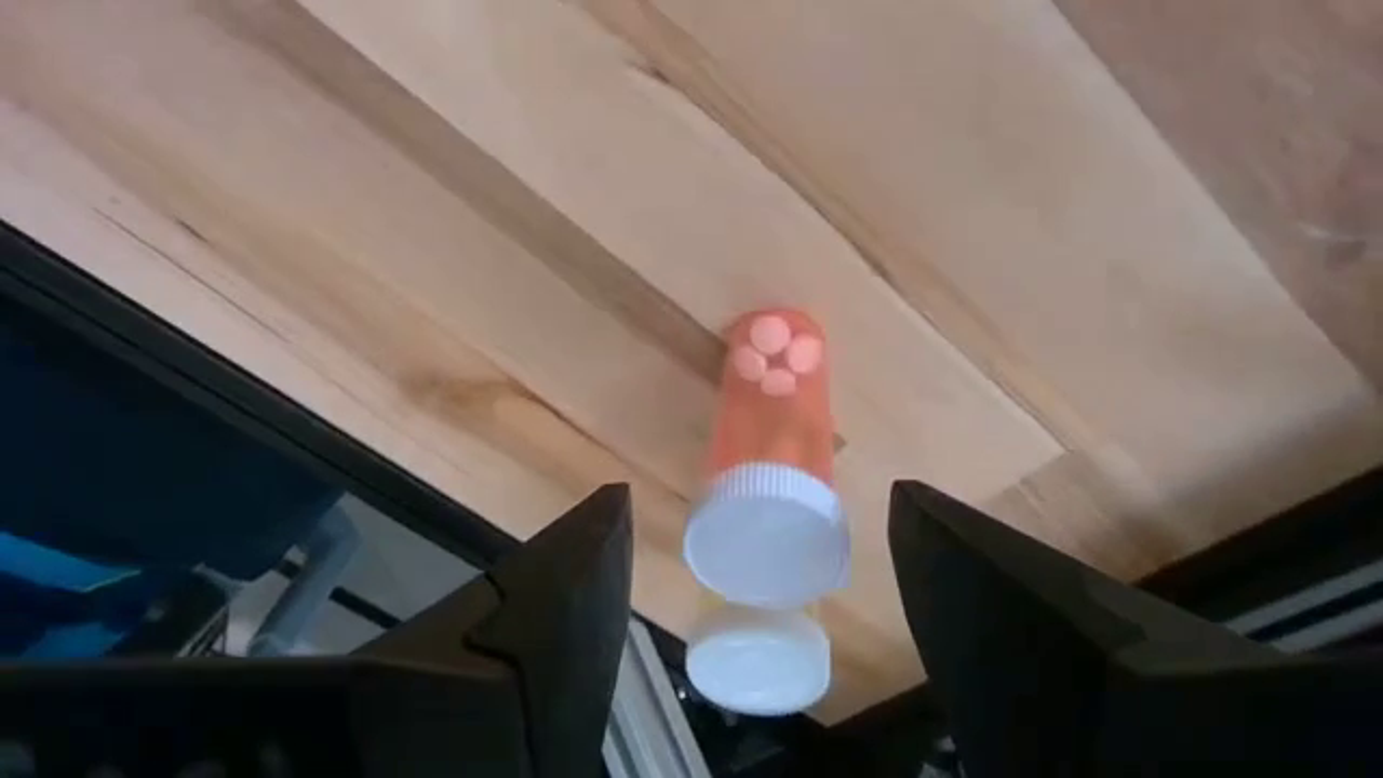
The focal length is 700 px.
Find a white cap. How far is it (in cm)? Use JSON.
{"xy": [757, 649], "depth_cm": 12.0}
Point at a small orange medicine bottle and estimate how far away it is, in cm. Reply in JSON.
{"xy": [766, 543], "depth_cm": 11.0}
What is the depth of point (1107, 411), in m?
0.157
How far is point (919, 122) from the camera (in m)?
0.126
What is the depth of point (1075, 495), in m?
0.173
